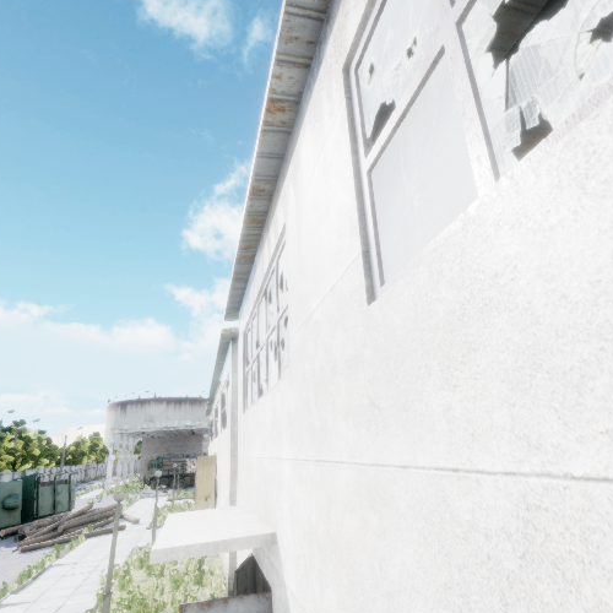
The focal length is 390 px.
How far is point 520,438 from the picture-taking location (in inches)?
49.5

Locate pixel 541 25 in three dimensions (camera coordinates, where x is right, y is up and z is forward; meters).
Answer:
(2.54, 3.03, 4.03)

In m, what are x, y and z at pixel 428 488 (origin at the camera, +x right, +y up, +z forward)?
(0.57, -0.84, 1.78)

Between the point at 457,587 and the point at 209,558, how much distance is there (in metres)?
18.3

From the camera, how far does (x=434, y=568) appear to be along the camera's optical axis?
5.62ft

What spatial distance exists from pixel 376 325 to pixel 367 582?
158cm

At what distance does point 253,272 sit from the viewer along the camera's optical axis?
8865 millimetres

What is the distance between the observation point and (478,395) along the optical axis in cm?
147

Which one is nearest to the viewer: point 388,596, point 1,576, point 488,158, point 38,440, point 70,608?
point 488,158

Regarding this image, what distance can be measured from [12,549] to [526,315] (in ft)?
94.8

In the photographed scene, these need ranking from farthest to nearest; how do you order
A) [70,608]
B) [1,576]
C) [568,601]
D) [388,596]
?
1. [1,576]
2. [70,608]
3. [388,596]
4. [568,601]

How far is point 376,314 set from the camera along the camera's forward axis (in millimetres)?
2396

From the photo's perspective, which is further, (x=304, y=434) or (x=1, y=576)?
(x=1, y=576)

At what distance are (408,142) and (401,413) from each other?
189 inches

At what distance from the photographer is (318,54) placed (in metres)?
4.02

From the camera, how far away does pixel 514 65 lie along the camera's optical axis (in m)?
4.58

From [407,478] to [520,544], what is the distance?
2.47 ft

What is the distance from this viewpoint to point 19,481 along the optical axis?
91.3 feet

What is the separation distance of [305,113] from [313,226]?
1.47m

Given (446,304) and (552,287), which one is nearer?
(552,287)

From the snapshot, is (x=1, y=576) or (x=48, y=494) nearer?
(x=1, y=576)

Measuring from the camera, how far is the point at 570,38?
4.30 metres

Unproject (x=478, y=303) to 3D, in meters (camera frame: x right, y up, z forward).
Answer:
(0.67, 0.01, 1.48)
